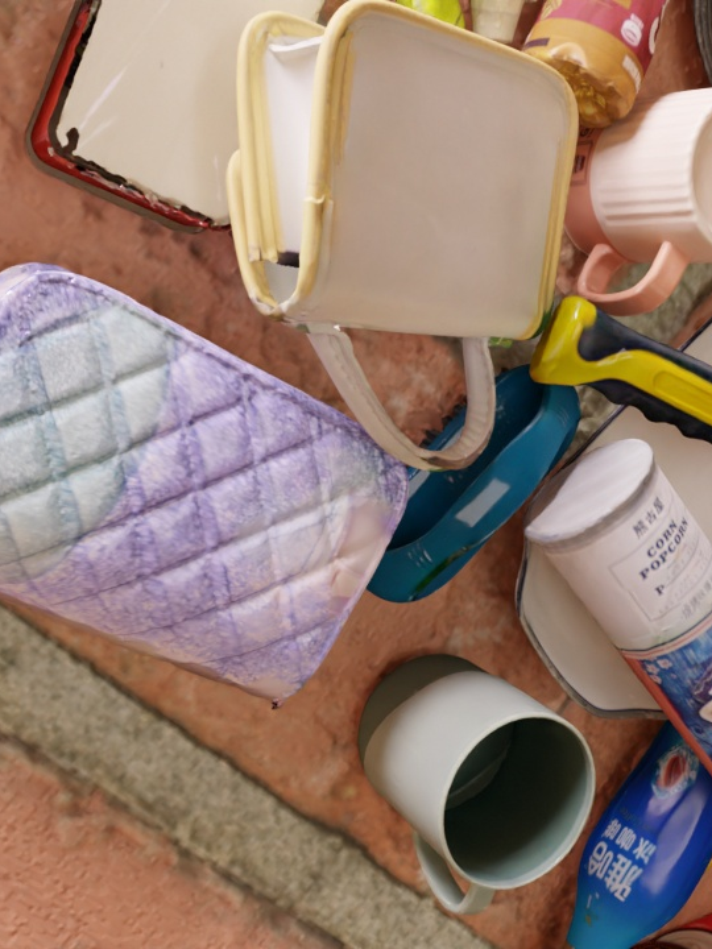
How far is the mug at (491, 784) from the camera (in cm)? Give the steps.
Opposite edges: (414, 656), (540, 876)
Physical span ≈ 12.3 cm
Span in the image = sqrt((540 - 414)^2 + (876 - 656)^2) = 254 px
Focal length ≈ 1210 px
Depth = focal length * physical span / span in the image = 1210 * 12.3 / 254 = 58.6 cm
